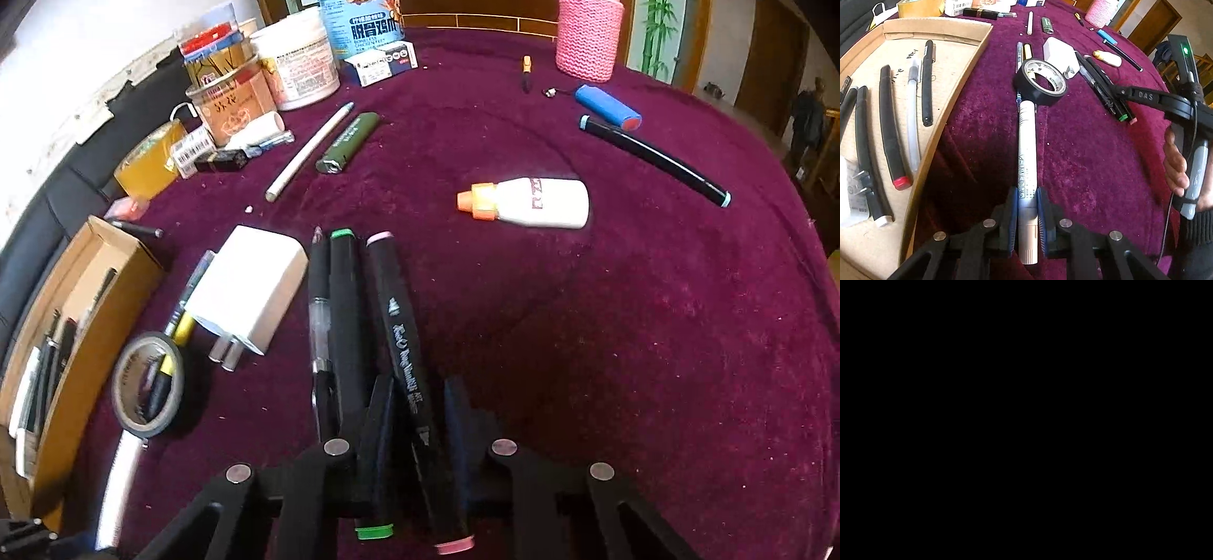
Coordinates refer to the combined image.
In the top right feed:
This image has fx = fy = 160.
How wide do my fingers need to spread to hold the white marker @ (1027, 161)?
Something like 0.6 in.
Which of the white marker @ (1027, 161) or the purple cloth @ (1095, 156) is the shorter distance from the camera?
That's the white marker.
